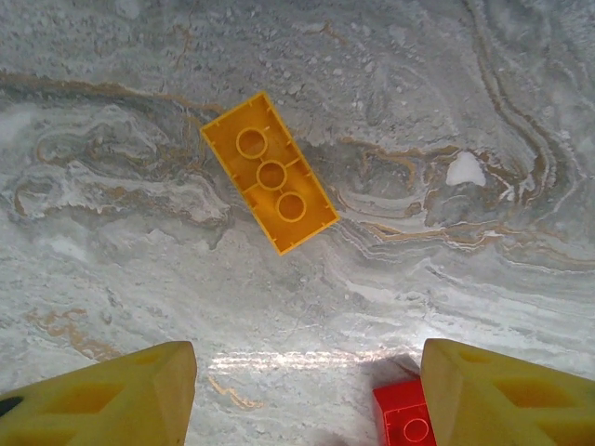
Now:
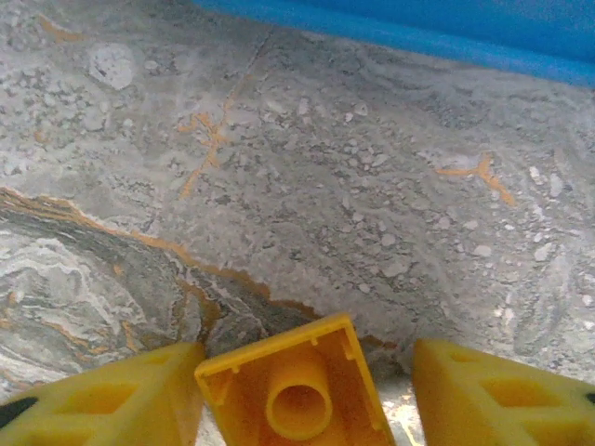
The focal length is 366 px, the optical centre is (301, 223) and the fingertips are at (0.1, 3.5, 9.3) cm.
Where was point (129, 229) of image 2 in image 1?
[152, 92]
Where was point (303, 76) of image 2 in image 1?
out of view
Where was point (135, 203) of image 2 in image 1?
[152, 77]
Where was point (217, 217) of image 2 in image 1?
[196, 78]
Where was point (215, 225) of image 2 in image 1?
[196, 82]
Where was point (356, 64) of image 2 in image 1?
out of view
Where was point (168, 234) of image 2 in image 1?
[173, 91]
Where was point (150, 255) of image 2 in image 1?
[165, 105]
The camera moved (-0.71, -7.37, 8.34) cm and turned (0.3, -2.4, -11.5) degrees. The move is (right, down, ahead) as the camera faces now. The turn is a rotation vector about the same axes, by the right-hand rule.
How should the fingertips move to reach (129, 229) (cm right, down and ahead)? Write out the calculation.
In image 1: (152, 92)
Lens distortion: small
Corrected for the turn = (152, 92) rotated by (-0.3, 2.4, 11.5) degrees = (198, 71)
Disparity in y = 71 - 229 = -158 px
Pixels from centre = 71 - 223 = -152 px
Depth = (focal length * move down - pixels from centre * move ahead) / disparity = (366 * (-7.37) - (-152) * 8.34) / (-158) = (-2697.42 - (-1267.68)) / (-158) = -1429.74 / (-158) = 9.0 cm
Right of the camera = (x - centre x) * depth / focal length = (129 - 301) * 9.0 / 366 = -4.2 cm
Down from the camera = (y - centre y) * depth / focal length = (229 - 223) * 9.0 / 366 = 0.1 cm
From the fingertips = (right, down, depth) - fingertips = (-4.2, 0.1, 9.0) - (0.1, 3.5, 9.3) = (-4.3, -3.4, -0.3) cm
Between the fingers? no
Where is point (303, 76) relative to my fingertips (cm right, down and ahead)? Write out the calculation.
In image 1: out of view, so can't triangulate
Estimated depth: about 8.5 cm
Right of the camera = (x - centre x) * depth / focal length = (303 - 301) * 8.5 / 366 = 0.0 cm
Down from the camera = (y - centre y) * depth / focal length = (76 - 223) * 8.5 / 366 = -3.4 cm
From the fingertips = (right, down, depth) - fingertips = (0.0, -3.4, 8.5) - (0.1, 3.5, 9.3) = (-0.1, -6.9, -0.8) cm
Between the fingers? no
